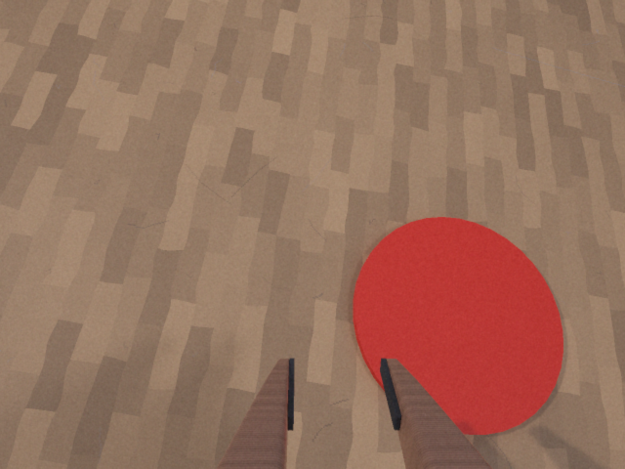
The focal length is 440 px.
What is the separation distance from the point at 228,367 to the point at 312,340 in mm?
36

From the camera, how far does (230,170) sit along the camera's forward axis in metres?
0.212

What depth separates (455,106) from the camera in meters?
0.250

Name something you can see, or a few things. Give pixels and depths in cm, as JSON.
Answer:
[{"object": "coaster", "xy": [461, 320], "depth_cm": 19.6}]

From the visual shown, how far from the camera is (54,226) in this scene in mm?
189

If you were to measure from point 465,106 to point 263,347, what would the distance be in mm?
174

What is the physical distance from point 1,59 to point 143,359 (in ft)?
0.547

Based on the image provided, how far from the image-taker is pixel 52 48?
0.735ft

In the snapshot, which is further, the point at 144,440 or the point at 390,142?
the point at 390,142

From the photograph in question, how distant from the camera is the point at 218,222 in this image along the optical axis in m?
0.201

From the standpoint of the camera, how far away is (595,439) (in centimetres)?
18.9

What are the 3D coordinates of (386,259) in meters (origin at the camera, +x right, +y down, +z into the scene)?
(0.033, 0.011, 0.202)

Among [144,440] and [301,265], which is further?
[301,265]

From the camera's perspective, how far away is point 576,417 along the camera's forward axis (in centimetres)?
19.1

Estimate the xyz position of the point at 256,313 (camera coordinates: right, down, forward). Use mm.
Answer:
(-24, 33, 188)

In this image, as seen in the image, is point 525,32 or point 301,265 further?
point 525,32

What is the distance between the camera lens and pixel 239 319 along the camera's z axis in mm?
185

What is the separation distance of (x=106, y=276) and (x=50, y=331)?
0.029 metres
